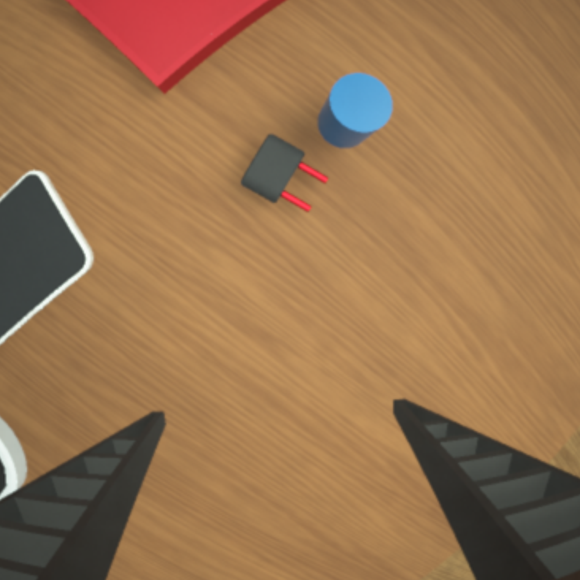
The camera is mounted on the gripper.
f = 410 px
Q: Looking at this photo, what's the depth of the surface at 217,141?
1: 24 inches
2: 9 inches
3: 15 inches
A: 2
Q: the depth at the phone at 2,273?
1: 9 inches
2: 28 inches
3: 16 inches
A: 1
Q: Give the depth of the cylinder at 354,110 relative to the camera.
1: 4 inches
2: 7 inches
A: 2
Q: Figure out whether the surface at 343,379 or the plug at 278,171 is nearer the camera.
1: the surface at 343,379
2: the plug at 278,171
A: 2
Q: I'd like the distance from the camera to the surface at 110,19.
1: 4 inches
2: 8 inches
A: 2
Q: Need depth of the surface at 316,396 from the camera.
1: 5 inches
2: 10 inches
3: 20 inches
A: 2
